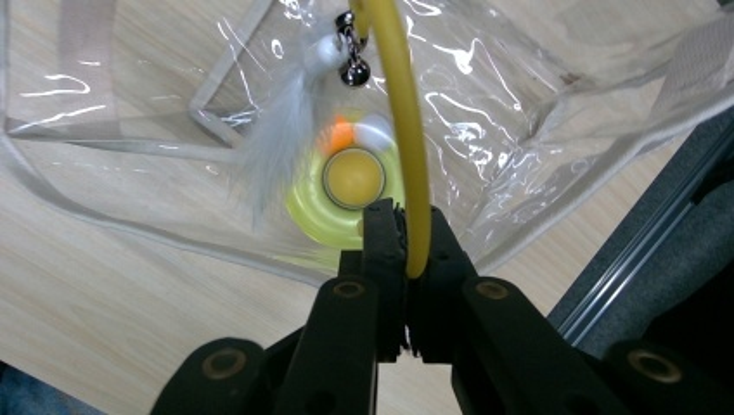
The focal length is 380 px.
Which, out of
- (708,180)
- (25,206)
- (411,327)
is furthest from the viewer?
(708,180)

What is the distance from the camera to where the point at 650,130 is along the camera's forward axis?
0.391 ft

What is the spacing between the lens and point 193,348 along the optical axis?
0.311m

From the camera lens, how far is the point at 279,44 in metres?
0.284

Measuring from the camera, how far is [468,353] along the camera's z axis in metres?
0.073

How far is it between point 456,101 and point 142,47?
0.242 metres

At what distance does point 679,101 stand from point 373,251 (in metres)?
0.157

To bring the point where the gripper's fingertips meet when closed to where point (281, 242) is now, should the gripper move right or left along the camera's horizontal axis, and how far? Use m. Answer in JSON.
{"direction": "left", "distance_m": 0.078}

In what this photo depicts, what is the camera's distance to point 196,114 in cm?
28.2

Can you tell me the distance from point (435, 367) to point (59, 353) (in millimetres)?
312

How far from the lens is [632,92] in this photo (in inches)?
13.13

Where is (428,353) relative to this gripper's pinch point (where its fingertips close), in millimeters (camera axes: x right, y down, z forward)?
(5, 26, -30)

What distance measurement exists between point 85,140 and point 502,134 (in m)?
0.297

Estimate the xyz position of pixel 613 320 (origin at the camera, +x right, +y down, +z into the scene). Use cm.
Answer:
(75.0, 34.6, 113.3)

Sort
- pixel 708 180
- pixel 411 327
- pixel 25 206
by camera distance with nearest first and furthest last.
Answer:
pixel 411 327, pixel 25 206, pixel 708 180

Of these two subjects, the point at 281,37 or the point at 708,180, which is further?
the point at 708,180

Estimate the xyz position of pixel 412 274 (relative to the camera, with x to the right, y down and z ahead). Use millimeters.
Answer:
(10, 15, 82)

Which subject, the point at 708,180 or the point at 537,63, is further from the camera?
the point at 708,180

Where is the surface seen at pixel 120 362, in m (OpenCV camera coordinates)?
(-0.201, 0.127, 0.304)

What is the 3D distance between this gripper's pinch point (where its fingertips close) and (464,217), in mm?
227

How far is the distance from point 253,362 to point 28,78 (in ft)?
1.085

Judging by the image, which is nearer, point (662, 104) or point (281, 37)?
point (662, 104)

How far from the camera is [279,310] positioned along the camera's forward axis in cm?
31.6

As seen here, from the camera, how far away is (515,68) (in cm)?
31.4

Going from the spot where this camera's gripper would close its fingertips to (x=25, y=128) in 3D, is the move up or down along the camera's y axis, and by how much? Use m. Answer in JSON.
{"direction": "up", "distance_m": 0.047}

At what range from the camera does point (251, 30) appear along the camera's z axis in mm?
280

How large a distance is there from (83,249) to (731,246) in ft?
5.211
